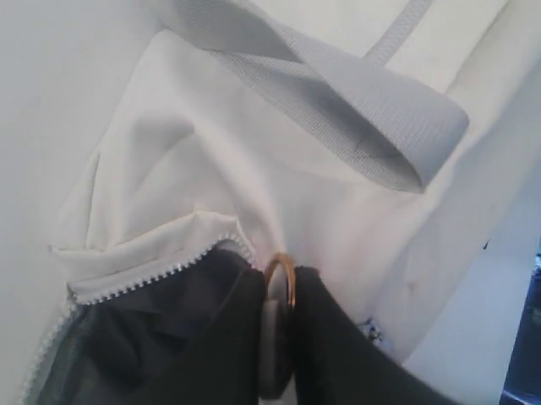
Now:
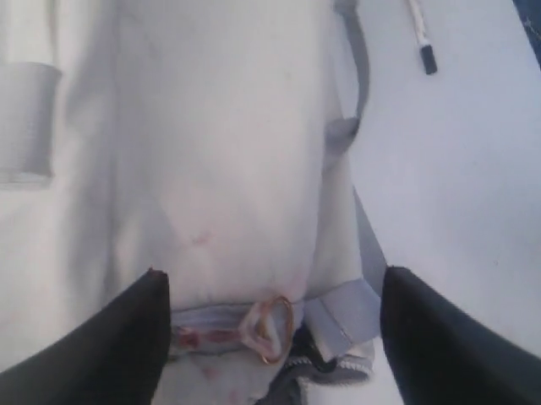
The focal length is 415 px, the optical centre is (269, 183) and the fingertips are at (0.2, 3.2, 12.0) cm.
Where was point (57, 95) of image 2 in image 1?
[458, 144]
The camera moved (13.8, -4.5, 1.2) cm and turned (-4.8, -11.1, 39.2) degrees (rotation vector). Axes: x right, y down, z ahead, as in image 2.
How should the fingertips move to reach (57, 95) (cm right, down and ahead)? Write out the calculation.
Same point in image 1: (458, 144)
Lens distortion: small
Corrected for the turn = (458, 144) rotated by (4.8, 11.1, -39.2) degrees = (473, -49)
Disparity in x = 473 - 57 = 416 px
Pixels from centre = 473 - 269 = 204 px
Depth = (focal length · move right - pixels from centre · move ahead) / disparity = (415 · 13.8 - 204 · 1.2) / 416 = (5727 - 244.8) / 416 = 5482.2 / 416 = 13.2 cm
Right of the camera = (x - centre x) · depth / focal length = (57 - 269) · 13.2 / 415 = -6.7 cm
Down from the camera = (y - centre y) · depth / focal length = (95 - 183) · 13.2 / 415 = -2.8 cm
From the fingertips = (right, down, depth) - fingertips = (-6.7, -2.8, 13.2) - (0.2, 3.2, 12.0) = (-6.9, -6.0, 1.2) cm
Would closing now pinch that exact spot? no
